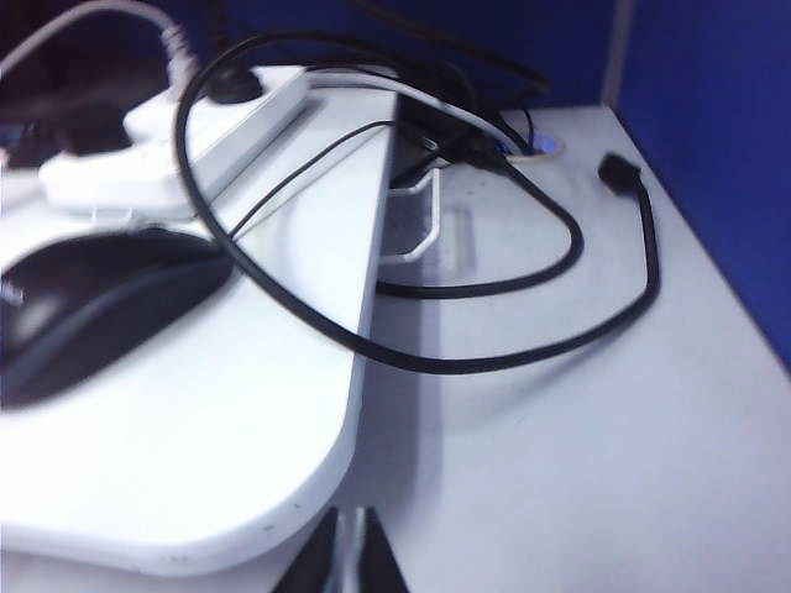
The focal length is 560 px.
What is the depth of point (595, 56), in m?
0.515
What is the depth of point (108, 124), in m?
0.312
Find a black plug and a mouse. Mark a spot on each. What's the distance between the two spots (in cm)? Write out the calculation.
Black plug: at (619, 173), depth ≈ 40.6 cm
Mouse: at (87, 297), depth ≈ 20.5 cm
Difference across the image ≈ 28.5 cm
Depth difference = 40.6 - 20.5 = 20.1 cm
Total distance = sqrt(difference across the image^2 + depth difference^2) = sqrt(28.5^2 + 20.1^2) = 34.9 cm
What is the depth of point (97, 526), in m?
0.162
